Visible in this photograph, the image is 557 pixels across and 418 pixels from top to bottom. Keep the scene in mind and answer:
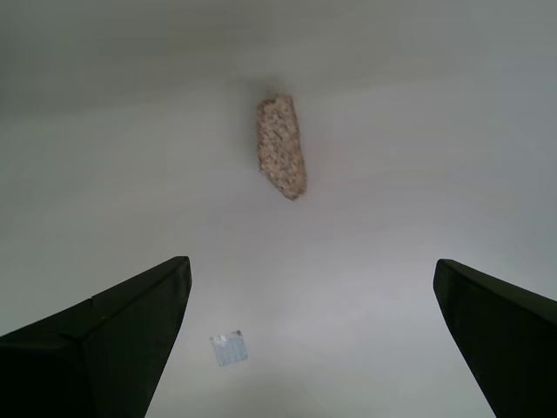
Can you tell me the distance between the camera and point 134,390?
7.5 centimetres

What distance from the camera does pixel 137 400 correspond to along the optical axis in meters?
0.08

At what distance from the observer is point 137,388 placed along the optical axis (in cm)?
7.7

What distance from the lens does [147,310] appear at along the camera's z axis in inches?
3.12

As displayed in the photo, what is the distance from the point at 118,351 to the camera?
6.9cm

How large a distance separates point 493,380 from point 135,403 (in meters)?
0.08

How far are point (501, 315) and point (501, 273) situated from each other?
22.9 cm

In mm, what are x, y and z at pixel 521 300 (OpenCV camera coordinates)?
(53, 20, 76)

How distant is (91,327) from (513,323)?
3.42 inches

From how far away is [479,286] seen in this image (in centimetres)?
8.5

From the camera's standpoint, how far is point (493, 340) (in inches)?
3.20

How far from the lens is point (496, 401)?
81 mm

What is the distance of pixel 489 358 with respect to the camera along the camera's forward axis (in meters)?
0.08

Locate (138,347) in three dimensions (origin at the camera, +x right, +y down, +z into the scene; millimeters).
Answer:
(-33, 30, 77)

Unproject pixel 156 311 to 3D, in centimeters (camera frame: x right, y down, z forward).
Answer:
(-3.2, 2.4, 8.4)

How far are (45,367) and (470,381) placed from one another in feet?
1.05

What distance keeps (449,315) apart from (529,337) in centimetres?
2.8
